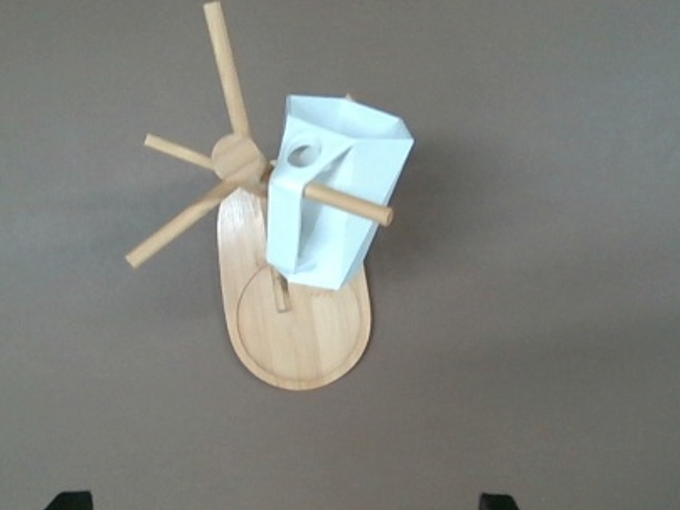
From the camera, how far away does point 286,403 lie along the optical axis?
2.073ft

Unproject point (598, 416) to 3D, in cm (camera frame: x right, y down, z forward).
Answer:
(25.2, 15.8, 63.4)

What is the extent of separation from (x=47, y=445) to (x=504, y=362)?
1.500 ft

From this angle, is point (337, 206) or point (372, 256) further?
point (372, 256)

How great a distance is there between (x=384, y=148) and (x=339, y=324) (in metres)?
0.275

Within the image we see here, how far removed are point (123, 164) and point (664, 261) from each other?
52.7 cm

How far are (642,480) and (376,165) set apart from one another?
46.7 cm

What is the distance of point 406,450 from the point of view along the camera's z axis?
634 millimetres

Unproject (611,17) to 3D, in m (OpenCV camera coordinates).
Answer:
(0.254, -0.222, 0.623)

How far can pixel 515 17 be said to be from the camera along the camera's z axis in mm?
622

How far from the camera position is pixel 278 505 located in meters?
0.635

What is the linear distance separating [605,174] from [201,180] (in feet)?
1.262

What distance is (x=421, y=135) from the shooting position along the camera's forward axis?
62.5 centimetres

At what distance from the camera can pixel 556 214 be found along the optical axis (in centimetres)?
62.9

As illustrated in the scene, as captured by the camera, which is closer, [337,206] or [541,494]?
[337,206]

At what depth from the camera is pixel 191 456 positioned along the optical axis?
2.078ft

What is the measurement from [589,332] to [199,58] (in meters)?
0.457

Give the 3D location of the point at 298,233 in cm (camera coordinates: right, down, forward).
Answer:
(-2.4, -1.2, 37.9)

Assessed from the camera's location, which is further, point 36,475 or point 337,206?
point 36,475

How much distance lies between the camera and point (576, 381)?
63.3 cm

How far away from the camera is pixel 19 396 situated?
629 mm
